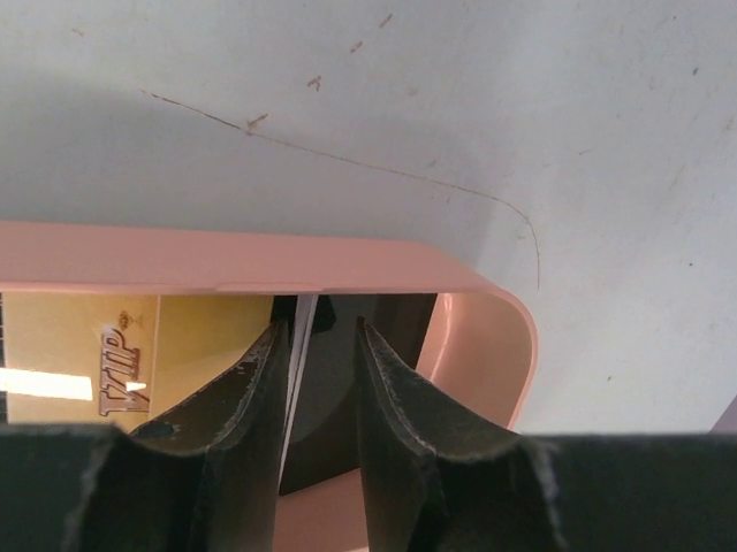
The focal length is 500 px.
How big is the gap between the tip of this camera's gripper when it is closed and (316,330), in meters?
0.020

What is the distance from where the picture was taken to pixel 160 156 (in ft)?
0.420

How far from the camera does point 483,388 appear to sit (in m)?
0.187

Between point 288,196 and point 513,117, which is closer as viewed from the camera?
point 288,196

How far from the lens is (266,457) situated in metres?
0.088

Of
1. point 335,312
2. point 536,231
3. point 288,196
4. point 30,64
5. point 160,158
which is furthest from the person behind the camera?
point 536,231

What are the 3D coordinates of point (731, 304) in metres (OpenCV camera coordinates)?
(0.204, 0.016, 0.296)

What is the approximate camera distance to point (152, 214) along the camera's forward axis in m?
0.133

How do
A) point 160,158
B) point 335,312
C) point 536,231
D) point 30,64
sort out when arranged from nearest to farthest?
point 30,64
point 160,158
point 335,312
point 536,231

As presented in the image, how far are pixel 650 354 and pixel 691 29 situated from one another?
164 millimetres

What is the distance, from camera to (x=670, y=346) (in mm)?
287

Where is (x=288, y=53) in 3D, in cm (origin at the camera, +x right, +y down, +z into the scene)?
(-2.2, -6.0, 13.2)

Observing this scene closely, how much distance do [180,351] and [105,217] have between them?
41 mm

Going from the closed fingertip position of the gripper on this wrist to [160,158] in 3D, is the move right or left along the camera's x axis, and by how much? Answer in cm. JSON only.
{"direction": "left", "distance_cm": 4.1}

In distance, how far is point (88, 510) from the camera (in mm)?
29

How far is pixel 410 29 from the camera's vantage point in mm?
144

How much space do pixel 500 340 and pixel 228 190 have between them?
105 mm

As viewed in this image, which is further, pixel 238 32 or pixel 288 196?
pixel 288 196

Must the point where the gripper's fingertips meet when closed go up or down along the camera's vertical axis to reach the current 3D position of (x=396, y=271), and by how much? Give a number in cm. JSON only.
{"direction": "up", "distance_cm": 1.8}

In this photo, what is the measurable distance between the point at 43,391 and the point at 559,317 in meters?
0.204

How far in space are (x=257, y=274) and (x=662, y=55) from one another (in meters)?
0.175

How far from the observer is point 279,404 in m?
0.111

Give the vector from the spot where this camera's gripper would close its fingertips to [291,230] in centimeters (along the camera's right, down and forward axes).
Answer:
(-1.0, -3.1, 0.6)

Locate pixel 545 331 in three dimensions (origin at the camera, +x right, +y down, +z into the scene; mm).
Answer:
(80, 25, 233)

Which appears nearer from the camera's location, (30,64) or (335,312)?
(30,64)

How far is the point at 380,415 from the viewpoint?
0.085 m

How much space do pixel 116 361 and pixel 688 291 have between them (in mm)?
273
